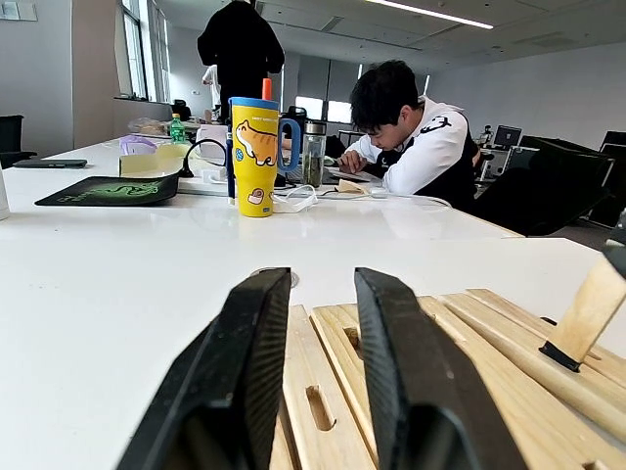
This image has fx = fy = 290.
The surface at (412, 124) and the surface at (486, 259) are 67.0 centimetres apart.
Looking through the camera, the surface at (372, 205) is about 77.2 centimetres away.
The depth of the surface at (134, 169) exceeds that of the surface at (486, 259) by 34.5 centimetres.
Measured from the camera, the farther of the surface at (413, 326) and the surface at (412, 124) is the surface at (412, 124).
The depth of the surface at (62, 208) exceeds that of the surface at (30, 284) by 23.1 centimetres.
